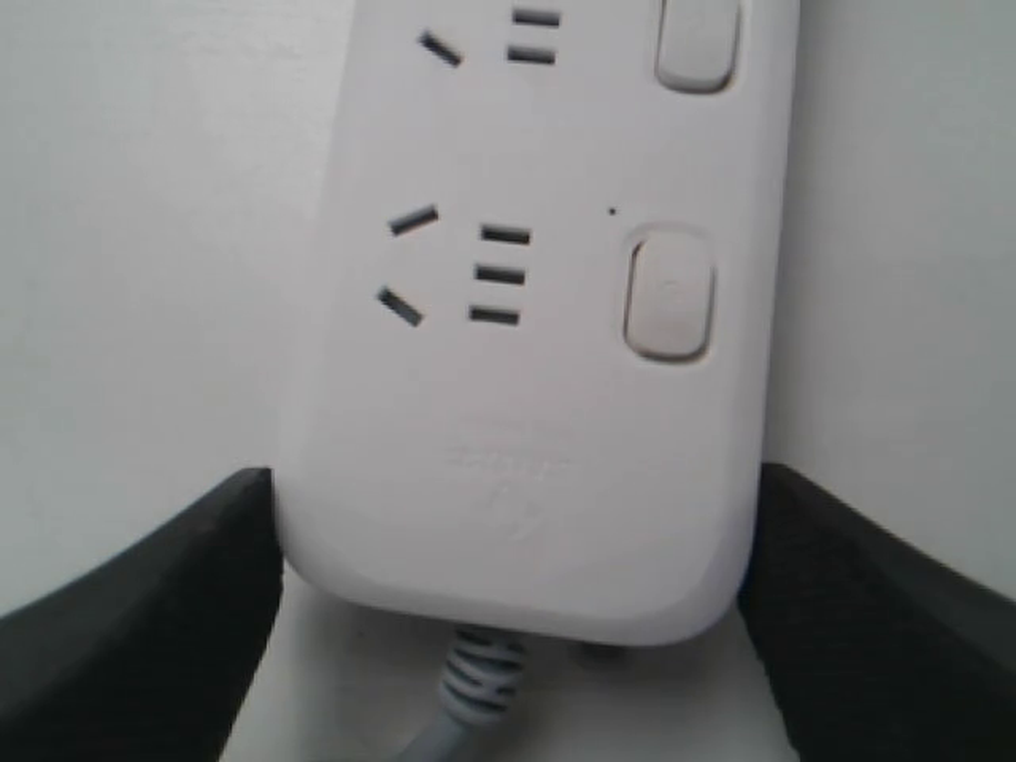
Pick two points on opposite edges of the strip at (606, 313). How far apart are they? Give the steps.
True span ≈ 6.1 cm
Endpoints: (337, 290), (770, 328)
Span in pixels = √((770 - 337)² + (328 - 290)²) = 435 px
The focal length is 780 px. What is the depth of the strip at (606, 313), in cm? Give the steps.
Distance = focal length · true span / span in pixels = 780 · 6.1 / 435 = 10.9 cm
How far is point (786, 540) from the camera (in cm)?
9.2
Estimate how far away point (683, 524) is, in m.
0.103
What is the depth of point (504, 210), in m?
0.110
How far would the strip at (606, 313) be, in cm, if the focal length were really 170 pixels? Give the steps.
Distance = focal length · true span / span in pixels = 170 · 6.1 / 435 = 2.4 cm
